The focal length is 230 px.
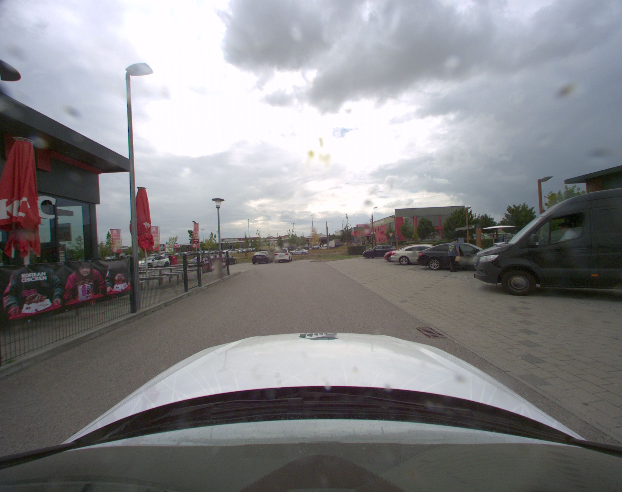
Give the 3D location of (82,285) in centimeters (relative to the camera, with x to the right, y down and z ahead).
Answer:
(-409, 70, 409)

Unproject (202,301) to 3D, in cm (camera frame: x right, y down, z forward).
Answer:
(-323, 161, 667)

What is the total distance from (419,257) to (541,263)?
7147mm

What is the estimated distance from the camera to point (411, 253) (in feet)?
52.6

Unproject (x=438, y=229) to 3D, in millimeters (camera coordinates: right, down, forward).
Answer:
(39577, -4915, 74776)

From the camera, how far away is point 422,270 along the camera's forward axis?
1259 cm

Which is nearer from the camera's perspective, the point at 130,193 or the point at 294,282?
the point at 130,193

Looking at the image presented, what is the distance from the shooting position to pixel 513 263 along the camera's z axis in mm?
6325

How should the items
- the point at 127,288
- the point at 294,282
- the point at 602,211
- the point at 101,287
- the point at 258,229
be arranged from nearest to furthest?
the point at 101,287, the point at 127,288, the point at 602,211, the point at 294,282, the point at 258,229

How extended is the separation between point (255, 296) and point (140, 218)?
6.61m

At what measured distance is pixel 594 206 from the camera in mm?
5494

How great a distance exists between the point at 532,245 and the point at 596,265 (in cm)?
120

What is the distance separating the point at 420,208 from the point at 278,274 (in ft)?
237

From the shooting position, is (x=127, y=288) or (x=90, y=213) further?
(x=90, y=213)

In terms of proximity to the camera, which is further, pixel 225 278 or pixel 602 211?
pixel 225 278

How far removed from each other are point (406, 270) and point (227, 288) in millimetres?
9482

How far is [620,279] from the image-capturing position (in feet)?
17.1

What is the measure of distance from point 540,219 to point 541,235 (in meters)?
0.42

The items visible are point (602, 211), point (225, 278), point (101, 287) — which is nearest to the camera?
point (101, 287)

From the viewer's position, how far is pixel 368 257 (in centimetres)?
2609

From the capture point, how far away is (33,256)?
5.71 meters

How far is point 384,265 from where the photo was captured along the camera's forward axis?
55.3ft

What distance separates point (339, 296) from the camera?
278 inches
